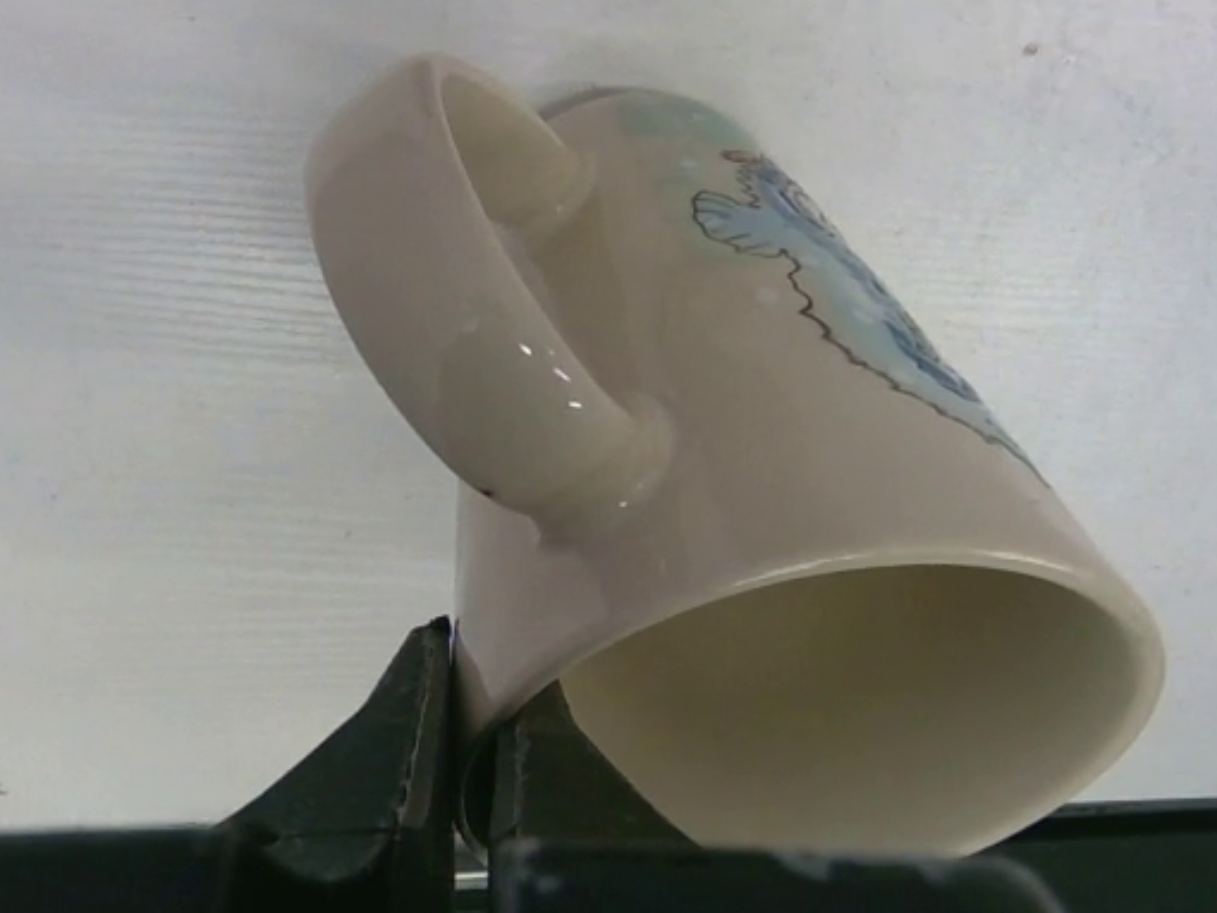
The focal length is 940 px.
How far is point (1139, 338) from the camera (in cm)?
26.1
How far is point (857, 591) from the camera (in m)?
0.164
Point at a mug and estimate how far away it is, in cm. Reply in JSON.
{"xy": [677, 529], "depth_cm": 10.2}
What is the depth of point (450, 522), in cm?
26.5
